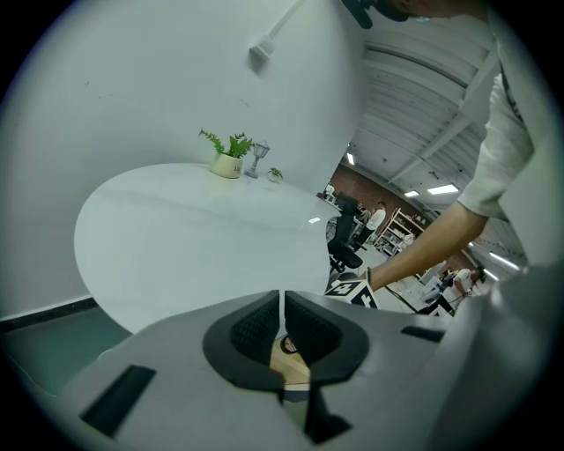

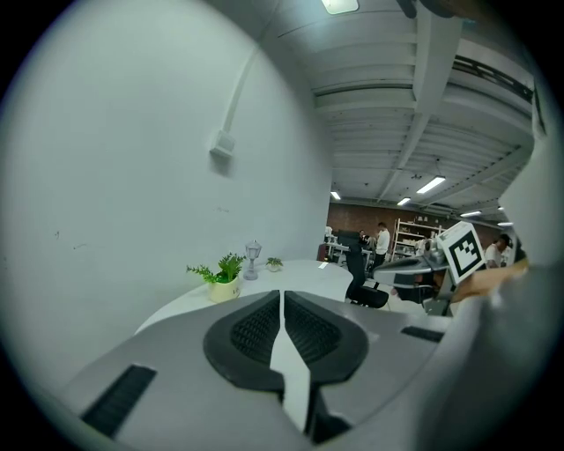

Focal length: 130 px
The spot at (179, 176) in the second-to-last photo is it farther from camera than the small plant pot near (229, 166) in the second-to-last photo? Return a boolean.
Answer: false
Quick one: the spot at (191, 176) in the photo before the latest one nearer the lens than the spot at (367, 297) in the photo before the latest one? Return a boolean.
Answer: false
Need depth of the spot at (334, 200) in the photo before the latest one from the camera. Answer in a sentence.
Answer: I'd say 159.7 in.
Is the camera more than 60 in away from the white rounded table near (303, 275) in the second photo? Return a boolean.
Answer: false
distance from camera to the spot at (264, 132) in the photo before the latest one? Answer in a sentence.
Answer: The camera is 25.6 in from the spot at (264, 132) in the photo before the latest one.
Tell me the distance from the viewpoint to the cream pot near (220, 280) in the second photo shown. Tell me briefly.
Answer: About 16.9 in.
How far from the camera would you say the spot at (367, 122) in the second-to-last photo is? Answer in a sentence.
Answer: It's roughly 86.6 in from the lens.
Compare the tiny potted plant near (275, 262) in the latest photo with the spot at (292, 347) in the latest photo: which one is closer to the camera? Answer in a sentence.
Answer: The spot at (292, 347) in the latest photo sits closer.
